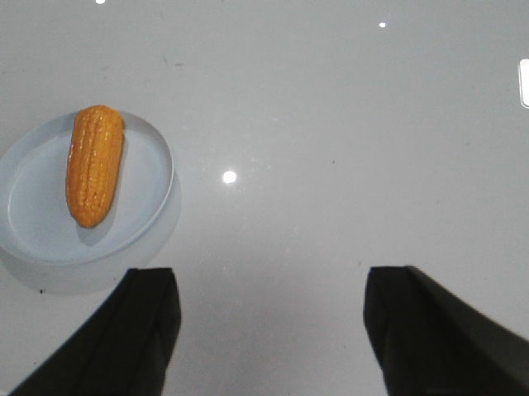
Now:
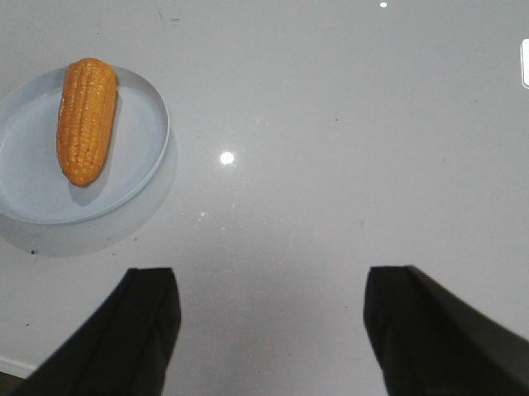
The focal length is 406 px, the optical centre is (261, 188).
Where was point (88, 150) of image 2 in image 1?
[96, 194]
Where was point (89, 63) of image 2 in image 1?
[97, 111]
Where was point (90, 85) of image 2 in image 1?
[98, 131]
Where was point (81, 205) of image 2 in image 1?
[88, 245]
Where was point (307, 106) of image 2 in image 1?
[303, 145]
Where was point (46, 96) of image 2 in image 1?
[54, 143]
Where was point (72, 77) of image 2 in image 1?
[80, 125]
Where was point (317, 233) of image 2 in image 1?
[317, 270]
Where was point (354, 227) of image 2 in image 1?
[351, 263]
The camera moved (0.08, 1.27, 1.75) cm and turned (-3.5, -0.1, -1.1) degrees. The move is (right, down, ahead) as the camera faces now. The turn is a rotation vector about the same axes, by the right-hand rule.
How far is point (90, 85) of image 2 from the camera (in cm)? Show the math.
In image 1: (98, 131)
Lens distortion: small
Corrected for the turn = (98, 131) rotated by (3.5, 0.1, 1.1) degrees = (98, 102)
Disparity in y = 102 - 85 = 17 px
Pixels from centre = 102 - 188 = -86 px
Depth = (focal length * move down - pixels from centre * move ahead) / disparity = (406 * 1.27 - (-86) * 1.75) / 17 = (515.62 - (-150.5)) / 17 = 666.12 / 17 = 39.2 cm
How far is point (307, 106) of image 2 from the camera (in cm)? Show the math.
In image 1: (303, 145)
Lens distortion: small
Corrected for the turn = (303, 145) rotated by (3.5, 0.1, 1.1) degrees = (305, 121)
Disparity in y = 121 - 106 = 15 px
Pixels from centre = 121 - 188 = -67 px
Depth = (focal length * move down - pixels from centre * move ahead) / disparity = (406 * 1.27 - (-67) * 1.75) / 15 = (515.62 - (-117.25)) / 15 = 632.87 / 15 = 42.2 cm
